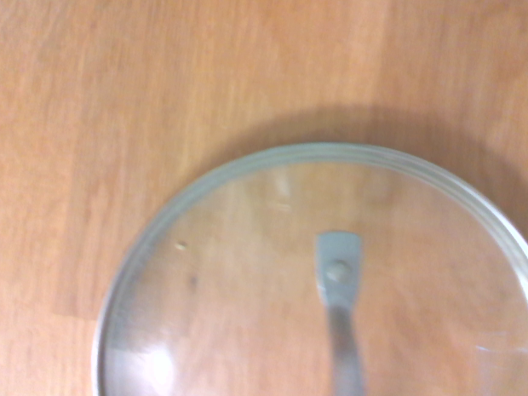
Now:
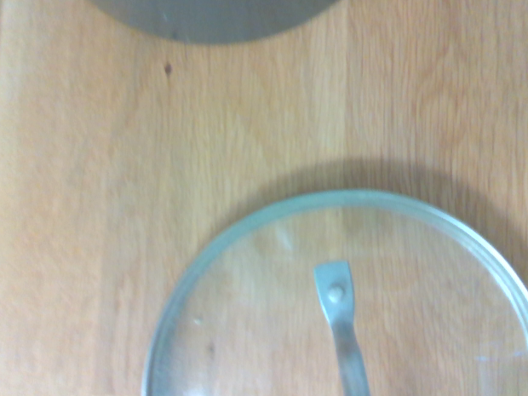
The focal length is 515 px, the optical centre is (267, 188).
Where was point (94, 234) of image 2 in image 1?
[66, 127]
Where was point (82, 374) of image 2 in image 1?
[41, 285]
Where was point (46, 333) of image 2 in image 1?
[2, 234]
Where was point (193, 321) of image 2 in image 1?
[176, 246]
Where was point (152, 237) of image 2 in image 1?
[136, 139]
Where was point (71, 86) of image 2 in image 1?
out of view
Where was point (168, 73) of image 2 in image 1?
out of view
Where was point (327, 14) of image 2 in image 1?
out of view
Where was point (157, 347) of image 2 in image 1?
[131, 266]
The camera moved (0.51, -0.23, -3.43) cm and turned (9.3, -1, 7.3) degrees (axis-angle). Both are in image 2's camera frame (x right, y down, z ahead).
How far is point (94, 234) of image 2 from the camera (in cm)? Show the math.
Match in image 1: (66, 127)
Lens distortion: small
Without the rotation = (66, 127) rotated by (-9.3, 1, -7.3) degrees = (76, 236)
Disparity in x = 76 − 94 = -18 px
Pixels from centre = 76 − 267 = -191 px
Depth = (focal length × move right − pixels from centre × move ahead) ÷ disparity = (515 × 0.51 − (-191) × (-3.43)) ÷ (-18) = (262.65 − 655.13) ÷ (-18) = -392.48 ÷ (-18) = 21.8 cm
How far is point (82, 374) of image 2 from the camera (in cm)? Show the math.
Match in image 1: (41, 285)
Lens distortion: small
Without the rotation = (41, 285) rotated by (-9.3, 1, -7.3) degrees = (61, 403)
Disparity in y = 403 − 374 = 29 px
Pixels from centre = 403 − 188 = 215 px
Depth = (focal length × move down − pixels from centre × move ahead) ÷ disparity = (515 × (-0.23) − 215 × (-3.43)) ÷ 29 = (-118.45 − (-737.45)) ÷ 29 = 619 ÷ 29 = 21.3 cm
